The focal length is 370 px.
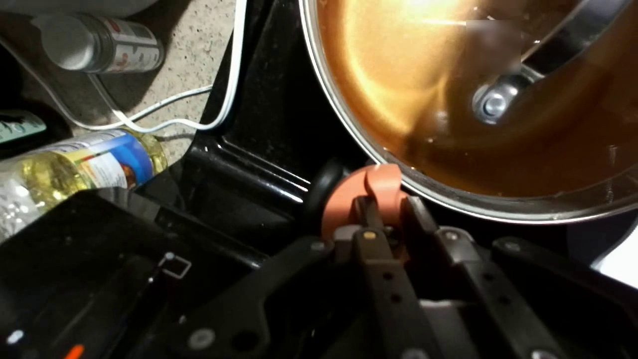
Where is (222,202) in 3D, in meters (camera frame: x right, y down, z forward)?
(-0.091, 0.020, 0.331)

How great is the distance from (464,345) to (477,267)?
2.6 centimetres

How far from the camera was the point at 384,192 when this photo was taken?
158 millimetres

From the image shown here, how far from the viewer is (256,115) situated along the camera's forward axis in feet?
1.07

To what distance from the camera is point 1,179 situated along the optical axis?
0.25 m

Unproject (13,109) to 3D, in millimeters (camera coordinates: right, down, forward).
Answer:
(-301, -69, 357)

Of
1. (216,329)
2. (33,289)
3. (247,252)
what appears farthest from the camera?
(247,252)

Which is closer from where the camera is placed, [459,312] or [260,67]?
[459,312]

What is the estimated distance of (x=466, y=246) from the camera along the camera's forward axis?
4.79 inches

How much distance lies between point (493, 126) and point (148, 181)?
28.7 cm

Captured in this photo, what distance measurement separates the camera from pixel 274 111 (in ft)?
1.06

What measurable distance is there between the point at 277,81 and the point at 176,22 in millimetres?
127

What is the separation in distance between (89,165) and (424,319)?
299 millimetres

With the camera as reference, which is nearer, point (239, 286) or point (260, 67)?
point (239, 286)

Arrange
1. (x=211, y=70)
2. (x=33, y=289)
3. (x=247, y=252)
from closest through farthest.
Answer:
(x=33, y=289)
(x=247, y=252)
(x=211, y=70)

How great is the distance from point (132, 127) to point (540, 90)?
35.0 centimetres

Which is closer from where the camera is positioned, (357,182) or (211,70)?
(357,182)

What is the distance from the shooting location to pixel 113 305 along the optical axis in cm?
12.5

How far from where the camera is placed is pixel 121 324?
122 mm

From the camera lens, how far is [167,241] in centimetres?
19.4

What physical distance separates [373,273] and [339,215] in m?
0.07

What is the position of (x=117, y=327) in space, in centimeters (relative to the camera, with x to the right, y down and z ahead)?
(-6.8, 4.9, 12.1)

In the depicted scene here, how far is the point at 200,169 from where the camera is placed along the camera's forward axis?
1.074ft
